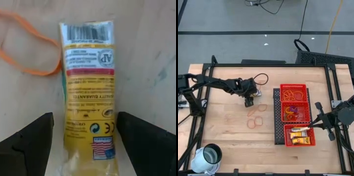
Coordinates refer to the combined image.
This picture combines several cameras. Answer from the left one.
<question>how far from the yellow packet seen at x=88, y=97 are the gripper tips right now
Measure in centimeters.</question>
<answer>about 2.9 centimeters</answer>
